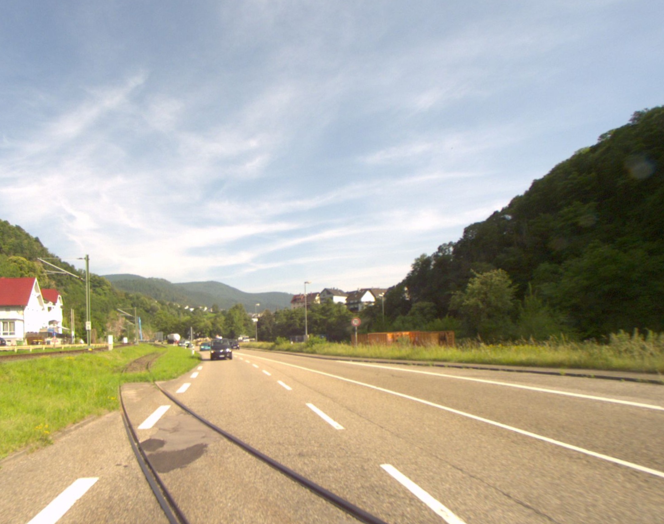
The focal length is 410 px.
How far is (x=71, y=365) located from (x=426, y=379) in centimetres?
1598

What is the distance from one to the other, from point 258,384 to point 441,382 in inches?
253

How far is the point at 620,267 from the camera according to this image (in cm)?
8843

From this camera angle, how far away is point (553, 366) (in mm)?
16355

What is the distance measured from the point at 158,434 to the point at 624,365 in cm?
1414

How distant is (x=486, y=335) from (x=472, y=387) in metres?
33.1

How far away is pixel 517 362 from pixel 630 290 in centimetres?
8113

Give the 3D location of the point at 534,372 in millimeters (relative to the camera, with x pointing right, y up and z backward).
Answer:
(6880, -3975, -16015)

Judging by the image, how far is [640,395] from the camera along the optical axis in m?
10.6

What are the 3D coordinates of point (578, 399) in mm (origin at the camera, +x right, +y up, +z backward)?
(5273, -3106, -10148)

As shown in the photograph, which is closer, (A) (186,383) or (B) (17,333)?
(A) (186,383)

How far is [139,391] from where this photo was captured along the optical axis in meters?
13.4

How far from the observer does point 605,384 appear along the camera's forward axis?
12945 millimetres

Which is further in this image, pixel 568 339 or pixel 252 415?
pixel 568 339

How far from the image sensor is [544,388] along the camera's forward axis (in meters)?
12.1

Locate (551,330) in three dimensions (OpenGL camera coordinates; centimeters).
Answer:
(1821, -625, -4028)

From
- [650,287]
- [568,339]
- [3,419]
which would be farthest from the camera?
[650,287]

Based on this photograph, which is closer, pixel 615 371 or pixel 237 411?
pixel 237 411

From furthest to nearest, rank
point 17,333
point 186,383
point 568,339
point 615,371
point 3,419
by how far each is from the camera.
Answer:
point 17,333 → point 568,339 → point 186,383 → point 615,371 → point 3,419

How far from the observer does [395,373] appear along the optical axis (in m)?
17.8

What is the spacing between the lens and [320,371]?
67.5 feet

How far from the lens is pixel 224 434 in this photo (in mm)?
6935

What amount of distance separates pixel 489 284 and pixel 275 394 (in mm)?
37631
